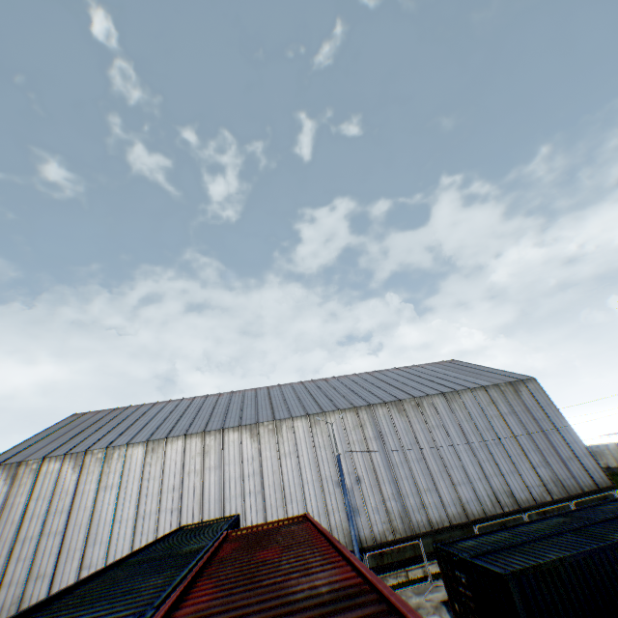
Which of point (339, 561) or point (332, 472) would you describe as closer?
point (339, 561)

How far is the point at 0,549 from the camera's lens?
64.4 ft

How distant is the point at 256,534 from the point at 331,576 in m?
5.36

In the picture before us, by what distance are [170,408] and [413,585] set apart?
26.4m

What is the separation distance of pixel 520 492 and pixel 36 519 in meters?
34.9

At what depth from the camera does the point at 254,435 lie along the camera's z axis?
2541 centimetres

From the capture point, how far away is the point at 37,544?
19844mm

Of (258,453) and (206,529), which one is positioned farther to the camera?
(258,453)

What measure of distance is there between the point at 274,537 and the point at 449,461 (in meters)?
22.6

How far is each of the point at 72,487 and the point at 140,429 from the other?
5.90m

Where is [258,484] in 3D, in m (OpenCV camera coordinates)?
(-3.78, 13.08, 23.06)

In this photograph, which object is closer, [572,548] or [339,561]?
[339,561]

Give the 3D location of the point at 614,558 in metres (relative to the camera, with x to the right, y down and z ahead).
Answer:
(10.93, 8.92, 11.05)

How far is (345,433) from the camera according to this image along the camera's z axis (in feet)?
85.1

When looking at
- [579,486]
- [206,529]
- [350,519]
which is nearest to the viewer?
[206,529]

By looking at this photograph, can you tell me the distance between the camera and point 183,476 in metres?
23.1

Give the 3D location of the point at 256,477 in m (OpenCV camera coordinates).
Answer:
(-3.98, 12.73, 23.34)

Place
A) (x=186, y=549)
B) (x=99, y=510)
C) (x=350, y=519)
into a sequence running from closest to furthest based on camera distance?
(x=186, y=549) → (x=350, y=519) → (x=99, y=510)

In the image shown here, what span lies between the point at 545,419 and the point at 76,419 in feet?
152

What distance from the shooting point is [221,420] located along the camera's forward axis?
27641mm

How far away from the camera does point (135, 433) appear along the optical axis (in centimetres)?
2664

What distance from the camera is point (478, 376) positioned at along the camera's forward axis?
33688 millimetres

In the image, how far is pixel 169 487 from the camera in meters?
22.5
